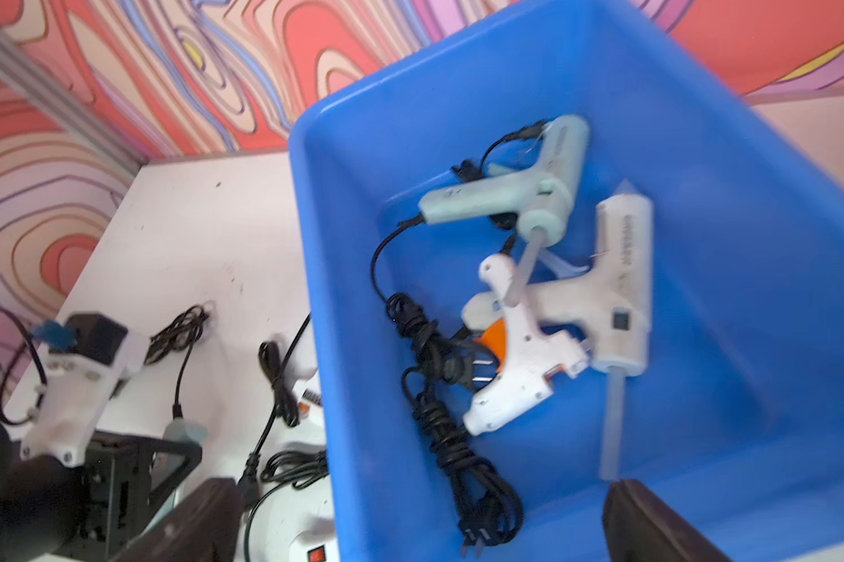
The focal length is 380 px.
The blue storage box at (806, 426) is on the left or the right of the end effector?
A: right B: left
A

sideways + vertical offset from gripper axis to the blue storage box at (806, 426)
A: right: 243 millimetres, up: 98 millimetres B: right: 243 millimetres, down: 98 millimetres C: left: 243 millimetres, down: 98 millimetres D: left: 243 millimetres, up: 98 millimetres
B

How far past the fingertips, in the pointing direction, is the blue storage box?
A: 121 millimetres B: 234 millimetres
A

